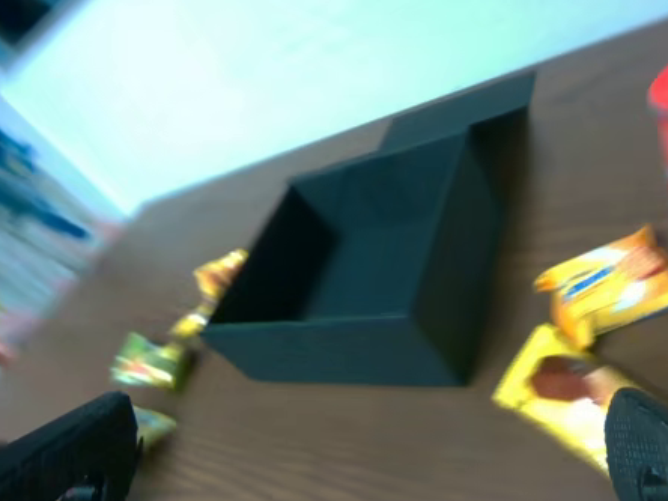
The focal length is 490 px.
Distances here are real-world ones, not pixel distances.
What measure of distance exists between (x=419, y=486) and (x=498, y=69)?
1.683 ft

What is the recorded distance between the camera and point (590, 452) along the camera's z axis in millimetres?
229

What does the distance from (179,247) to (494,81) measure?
51.2 cm

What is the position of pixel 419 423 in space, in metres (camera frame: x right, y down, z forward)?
(0.055, 0.110, 0.308)

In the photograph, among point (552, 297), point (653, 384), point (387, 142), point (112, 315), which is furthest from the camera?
point (112, 315)

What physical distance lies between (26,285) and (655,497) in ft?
4.35

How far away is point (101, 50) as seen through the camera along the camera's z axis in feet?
2.88

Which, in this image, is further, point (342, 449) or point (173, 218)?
point (173, 218)

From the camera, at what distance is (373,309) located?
0.41 metres

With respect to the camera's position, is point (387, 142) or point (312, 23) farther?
point (312, 23)

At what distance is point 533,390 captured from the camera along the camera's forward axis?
263 millimetres

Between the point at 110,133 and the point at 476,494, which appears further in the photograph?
the point at 110,133

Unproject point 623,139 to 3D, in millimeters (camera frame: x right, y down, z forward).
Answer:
(238, -91, 384)

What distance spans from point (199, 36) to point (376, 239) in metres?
0.50

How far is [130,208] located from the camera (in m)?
1.21

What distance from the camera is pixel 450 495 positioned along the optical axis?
264 mm

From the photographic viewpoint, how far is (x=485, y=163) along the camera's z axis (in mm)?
470

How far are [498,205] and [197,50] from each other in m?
0.59

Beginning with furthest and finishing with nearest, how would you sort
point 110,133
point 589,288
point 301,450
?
point 110,133 → point 301,450 → point 589,288

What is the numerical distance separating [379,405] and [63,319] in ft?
2.26

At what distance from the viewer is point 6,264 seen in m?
1.15

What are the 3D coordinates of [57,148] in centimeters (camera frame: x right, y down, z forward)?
(-63.6, -23.7, 116.4)

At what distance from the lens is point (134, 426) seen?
9.8 centimetres
